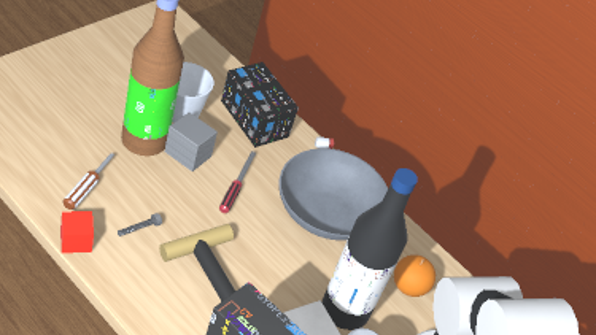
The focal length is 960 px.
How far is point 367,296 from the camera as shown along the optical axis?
135.9cm

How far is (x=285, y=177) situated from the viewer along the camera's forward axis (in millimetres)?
1549

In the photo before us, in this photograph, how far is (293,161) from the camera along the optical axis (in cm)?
156.1

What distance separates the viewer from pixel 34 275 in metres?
2.287

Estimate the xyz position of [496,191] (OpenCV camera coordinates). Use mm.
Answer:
(384, 46, 1847)

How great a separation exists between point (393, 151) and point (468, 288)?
2.597 feet

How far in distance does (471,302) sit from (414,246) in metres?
0.326

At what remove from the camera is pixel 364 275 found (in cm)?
132.4

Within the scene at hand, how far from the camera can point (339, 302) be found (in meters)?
1.385

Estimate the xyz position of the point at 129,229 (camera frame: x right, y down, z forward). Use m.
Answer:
(-0.249, 0.092, 1.438)

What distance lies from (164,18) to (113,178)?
28.4 cm

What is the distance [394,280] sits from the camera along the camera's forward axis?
1472 millimetres

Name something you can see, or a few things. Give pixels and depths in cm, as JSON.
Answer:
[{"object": "bottle", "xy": [369, 256], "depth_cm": 129.6}, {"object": "bowl", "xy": [329, 191], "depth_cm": 159.2}]

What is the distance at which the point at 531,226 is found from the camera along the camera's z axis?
181.9 centimetres
